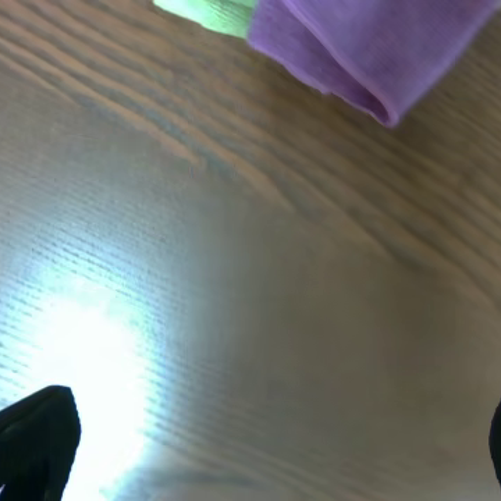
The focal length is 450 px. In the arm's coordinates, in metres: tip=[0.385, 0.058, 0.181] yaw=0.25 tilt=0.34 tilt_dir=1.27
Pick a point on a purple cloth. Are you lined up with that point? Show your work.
Purple cloth: at (370, 49)
Spot straight below the gripper: (222, 253)
Gap right in the image: about 0.064 m
Gap up in the image: about 0.105 m
Image right, in the arm's axes = (cos(yaw), sin(yaw)) = (cos(0.25), sin(0.25)) = (0.969, 0.247)
Image up, in the arm's axes = (-sin(yaw), cos(yaw)) = (-0.247, 0.969)
Move = gap right * image right + gap up * image up = 0.064 * (0.969, 0.247) + 0.105 * (-0.247, 0.969) = (0.036, 0.118) m
Target = tip + move = (0.385, 0.058) + (0.036, 0.118) = (0.421, 0.176) m
Distance to move = sqrt(0.036^2 + 0.118^2) = 0.123 m
Lined up (within 0.02 m)? 0.123 >= 0.02, so no
